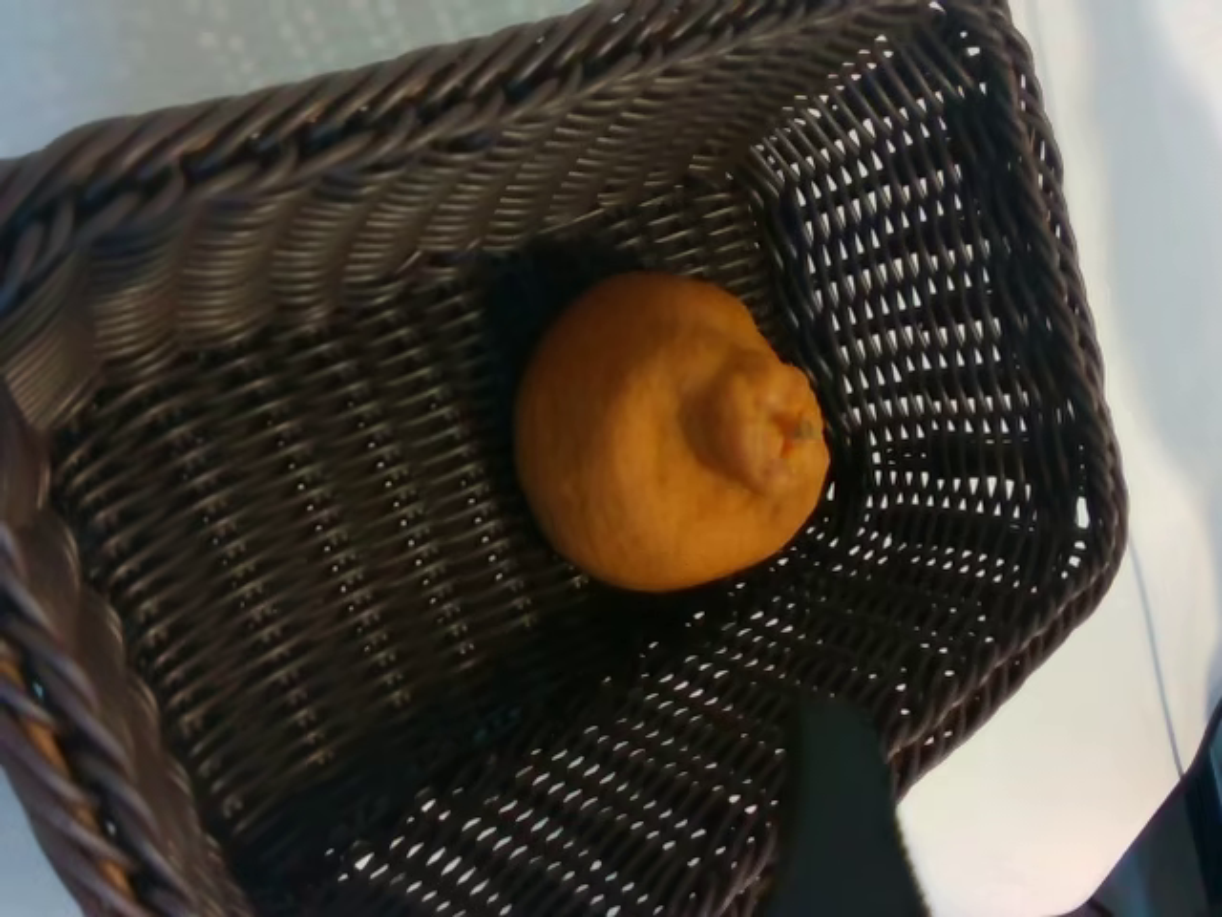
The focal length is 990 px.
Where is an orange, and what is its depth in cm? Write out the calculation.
Pixel: (669, 430)
Edge pixels: (558, 321), (762, 558)
Apparent size = √((762 − 558)² + (558 − 321)²) = 313 px
Actual size ≈ 6.3 cm
Depth = focal length × actual size ÷ apparent size = 990 × 6.3 ÷ 313 = 19.9 cm
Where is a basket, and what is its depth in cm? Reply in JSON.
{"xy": [384, 113], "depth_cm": 13.1}
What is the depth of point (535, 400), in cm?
19.0
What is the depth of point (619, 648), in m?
0.214
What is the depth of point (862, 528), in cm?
23.5
